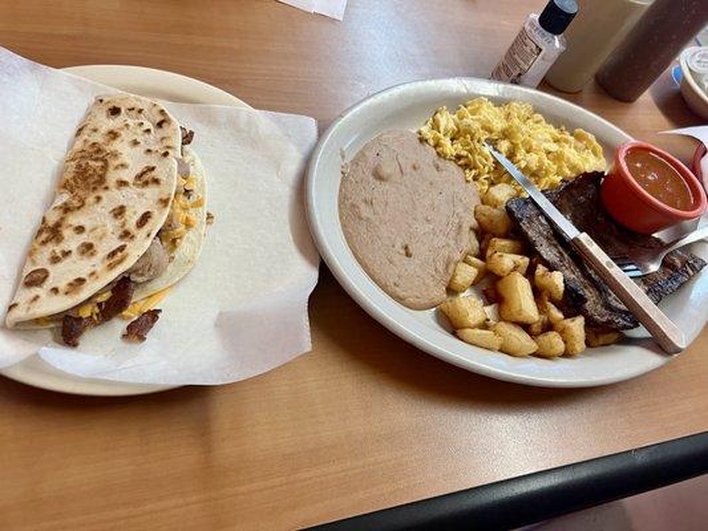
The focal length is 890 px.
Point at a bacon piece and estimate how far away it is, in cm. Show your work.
Location: (104, 312)
Opposite edges: (61, 339), (134, 286)
Size in the image = sqrt((134 - 61)**2 + (339 - 286)**2) = 90 px
Actual size ~ 5.6 cm
Depth = focal length * actual size / size in the image = 890 * 5.6 / 90 = 55.4 cm
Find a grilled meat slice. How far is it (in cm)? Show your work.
Location: (607, 239)
Opposite edges: (514, 199), (660, 298)
Size in the image = sqrt((660 - 514)**2 + (298 - 199)**2) = 176 px
Actual size ~ 12.7 cm
Depth = focal length * actual size / size in the image = 890 * 12.7 / 176 = 64.2 cm
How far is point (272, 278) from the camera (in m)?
0.584
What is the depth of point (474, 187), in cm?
69.0
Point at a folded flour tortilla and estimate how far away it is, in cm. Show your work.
Location: (114, 217)
Opposite edges: (51, 325), (170, 116)
Size in the image = sqrt((170 - 51)**2 + (325 - 116)**2) = 241 px
Actual size ~ 15.8 cm
Depth = focal length * actual size / size in the image = 890 * 15.8 / 241 = 58.3 cm
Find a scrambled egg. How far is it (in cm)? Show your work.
Location: (513, 142)
Opposite edges: (421, 128), (605, 162)
Size in the image = sqrt((605 - 421)**2 + (162 - 128)**2) = 187 px
Actual size ~ 14.9 cm
Depth = focal length * actual size / size in the image = 890 * 14.9 / 187 = 70.9 cm
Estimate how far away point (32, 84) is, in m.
0.603
